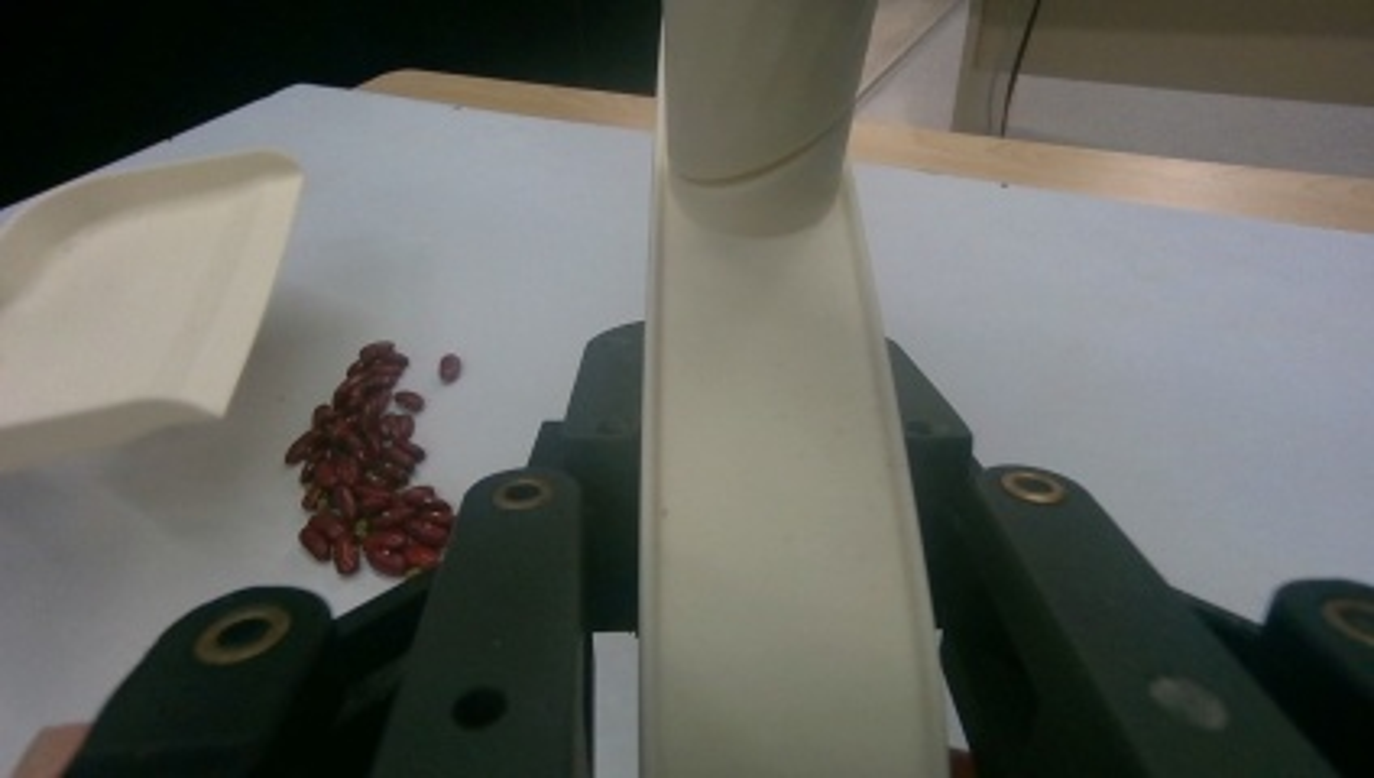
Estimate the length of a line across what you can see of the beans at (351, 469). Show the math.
Actual span: about 4.6 cm
Endpoints: (301, 483), (423, 451)
Span in the image = sqrt((423 - 301)^2 + (483 - 451)^2) = 126 px
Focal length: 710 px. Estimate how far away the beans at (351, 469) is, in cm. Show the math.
Distance = focal length * actual span / span in the image = 710 * 4.6 / 126 = 25.9 cm
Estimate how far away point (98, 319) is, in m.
0.267
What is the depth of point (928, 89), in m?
2.184
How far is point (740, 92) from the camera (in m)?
0.080
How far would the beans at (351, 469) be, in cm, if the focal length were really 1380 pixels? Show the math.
Distance = focal length * actual span / span in the image = 1380 * 4.6 / 126 = 50.4 cm
